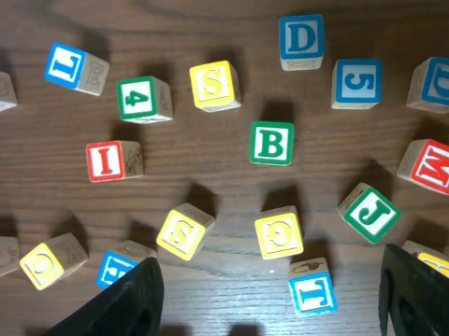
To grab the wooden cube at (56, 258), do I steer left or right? left
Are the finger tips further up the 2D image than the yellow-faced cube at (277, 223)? no
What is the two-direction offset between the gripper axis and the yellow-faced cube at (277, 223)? 1.0cm right and 5.6cm down
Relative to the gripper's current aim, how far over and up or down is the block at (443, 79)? 12.0cm right and 4.1cm up
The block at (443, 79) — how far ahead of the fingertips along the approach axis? 13.5cm
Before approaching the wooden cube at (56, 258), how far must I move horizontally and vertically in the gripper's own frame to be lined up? 16.6cm left and 9.6cm down
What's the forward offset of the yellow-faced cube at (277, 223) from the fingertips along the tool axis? 10.9cm
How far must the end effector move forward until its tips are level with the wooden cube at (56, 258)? 11.5cm
